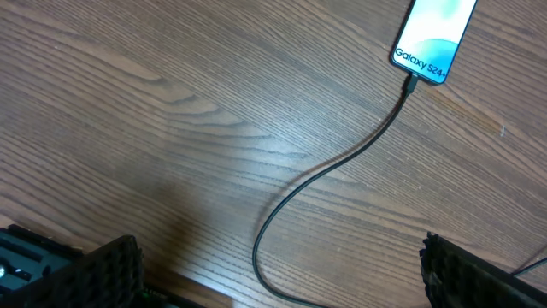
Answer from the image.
Relative to the end effector, the phone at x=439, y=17 falls on the right.
Measured from the camera, the phone is 33.5 centimetres away.
